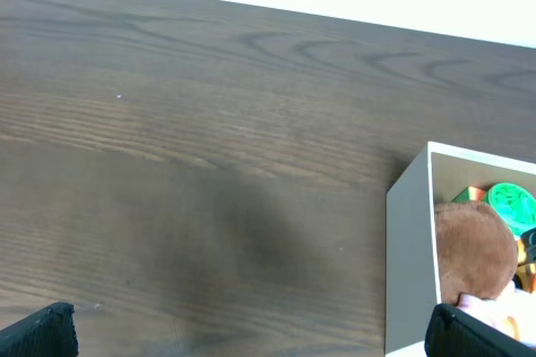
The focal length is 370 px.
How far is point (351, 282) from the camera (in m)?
0.382
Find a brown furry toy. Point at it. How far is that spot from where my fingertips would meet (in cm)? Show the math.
Where the fingertips would meet: at (242, 323), depth ≈ 9.5 cm
Brown furry toy: at (476, 241), depth ≈ 30.9 cm
Forward = object depth - fingertip depth = 30.9 - 9.5 = 21.4 cm
Right of the fingertips ≈ 19.6 cm
Down from the fingertips ≈ 0.7 cm
Distance = sqrt(forward^2 + right^2 + down^2) = sqrt(21.4^2 + 19.6^2 + 0.7^2) = 29.0 cm
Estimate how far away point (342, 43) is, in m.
0.587
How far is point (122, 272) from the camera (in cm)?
36.6
